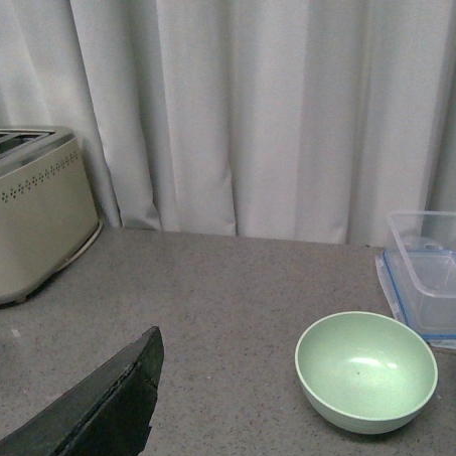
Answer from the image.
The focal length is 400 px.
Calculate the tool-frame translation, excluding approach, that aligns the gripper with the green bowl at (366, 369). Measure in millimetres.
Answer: The in-plane displacement from the gripper axis to the green bowl at (366, 369) amounts to 78 millimetres to the right and 264 millimetres down.
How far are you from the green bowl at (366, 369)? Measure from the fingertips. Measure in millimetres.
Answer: The green bowl is located 361 millimetres from the end effector's fingertips.
